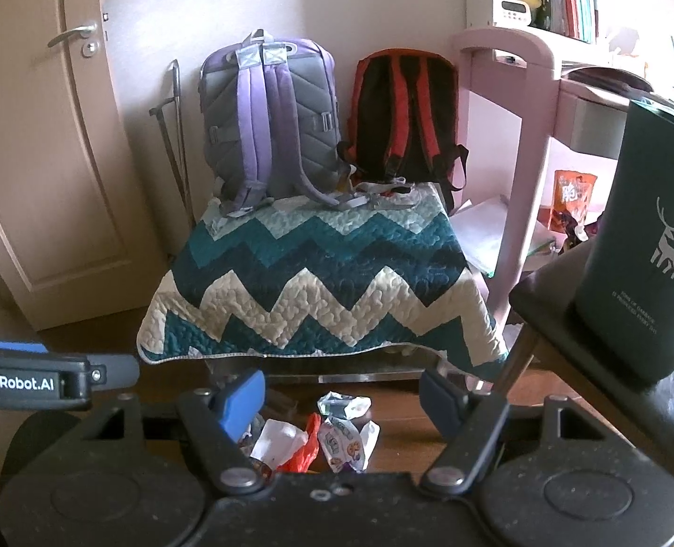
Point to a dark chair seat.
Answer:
(549, 299)

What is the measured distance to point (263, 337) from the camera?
0.68 metres

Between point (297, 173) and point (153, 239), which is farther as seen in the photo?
point (153, 239)

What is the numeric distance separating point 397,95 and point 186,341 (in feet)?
2.52

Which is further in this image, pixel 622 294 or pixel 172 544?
pixel 622 294

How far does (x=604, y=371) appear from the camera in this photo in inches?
13.52

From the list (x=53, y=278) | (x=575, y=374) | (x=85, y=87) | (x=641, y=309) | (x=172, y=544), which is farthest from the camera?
(x=53, y=278)

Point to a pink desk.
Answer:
(516, 115)

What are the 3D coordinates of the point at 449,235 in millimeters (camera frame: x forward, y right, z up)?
(716, 238, 83)

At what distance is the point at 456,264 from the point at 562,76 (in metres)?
0.39

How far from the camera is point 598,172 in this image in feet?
2.81

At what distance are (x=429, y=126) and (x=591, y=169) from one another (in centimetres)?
56.3

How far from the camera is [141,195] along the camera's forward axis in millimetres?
976

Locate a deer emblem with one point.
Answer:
[657,256]

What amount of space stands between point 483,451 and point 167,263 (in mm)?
1257

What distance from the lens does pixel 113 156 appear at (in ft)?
2.86

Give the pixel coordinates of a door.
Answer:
(45, 162)

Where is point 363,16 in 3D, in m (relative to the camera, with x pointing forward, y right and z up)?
(0.734, 0.065, 0.675)

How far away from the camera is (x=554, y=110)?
40.4 cm

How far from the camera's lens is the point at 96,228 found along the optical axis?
98.9cm

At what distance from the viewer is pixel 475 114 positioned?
86.7 cm
